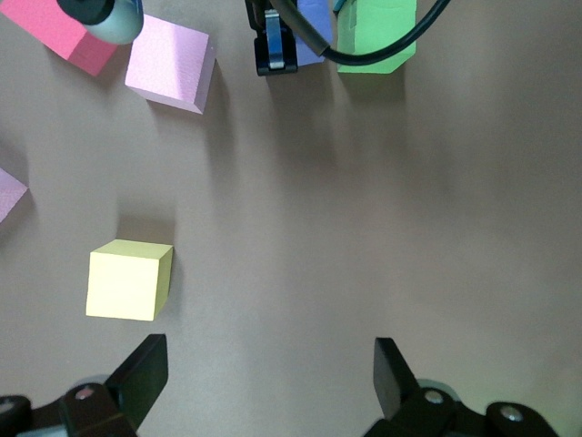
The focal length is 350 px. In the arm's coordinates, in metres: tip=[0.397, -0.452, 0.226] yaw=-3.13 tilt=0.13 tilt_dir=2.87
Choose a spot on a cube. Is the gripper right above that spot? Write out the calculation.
Cube: pixel (128, 270)
Where the gripper would land: (257, 252)
Offset right in the picture ~ -0.118 m
Offset up in the picture ~ 0.001 m
Picture right, in the arm's axes = (cos(yaw), sin(yaw)) = (cos(-3.13), sin(-3.13)) = (-1.000, -0.012)
Picture up, in the arm's axes = (-sin(yaw), cos(yaw)) = (0.012, -1.000)
Move = offset right * picture right + offset up * picture up = -0.118 * (-1.000, -0.012) + 0.001 * (0.012, -1.000) = (0.118, 0.000) m
Goal = tip + move = (0.397, -0.452) + (0.118, 0.000) = (0.515, -0.452) m
Distance to move = sqrt(0.118**2 + 0.000**2) = 0.118 m
Lined up (within 0.02 m)? 0.118 >= 0.02, so no
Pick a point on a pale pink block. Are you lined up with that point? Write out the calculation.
Pale pink block: pixel (173, 56)
Where the gripper would land: (257, 252)
Offset right in the picture ~ -0.068 m
Offset up in the picture ~ 0.188 m
Picture right, in the arm's axes = (cos(yaw), sin(yaw)) = (cos(-3.13), sin(-3.13)) = (-1.000, -0.012)
Picture up, in the arm's axes = (-sin(yaw), cos(yaw)) = (0.012, -1.000)
Move = offset right * picture right + offset up * picture up = -0.068 * (-1.000, -0.012) + 0.188 * (0.012, -1.000) = (0.070, -0.187) m
Goal = tip + move = (0.397, -0.452) + (0.070, -0.187) = (0.467, -0.639) m
Distance to move = sqrt(0.070**2 + (-0.187)**2) = 0.200 m
Lined up (within 0.02 m)? 0.200 >= 0.02, so no
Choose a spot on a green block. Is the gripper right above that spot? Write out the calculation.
Green block: pixel (370, 25)
Where the gripper would land: (257, 252)
Offset right in the picture ~ 0.109 m
Offset up in the picture ~ 0.219 m
Picture right, in the arm's axes = (cos(yaw), sin(yaw)) = (cos(-3.13), sin(-3.13)) = (-1.000, -0.012)
Picture up, in the arm's axes = (-sin(yaw), cos(yaw)) = (0.012, -1.000)
Move = offset right * picture right + offset up * picture up = 0.109 * (-1.000, -0.012) + 0.219 * (0.012, -1.000) = (-0.106, -0.220) m
Goal = tip + move = (0.397, -0.452) + (-0.106, -0.220) = (0.291, -0.672) m
Distance to move = sqrt((-0.106)**2 + (-0.220)**2) = 0.244 m
Lined up (within 0.02 m)? 0.244 >= 0.02, so no
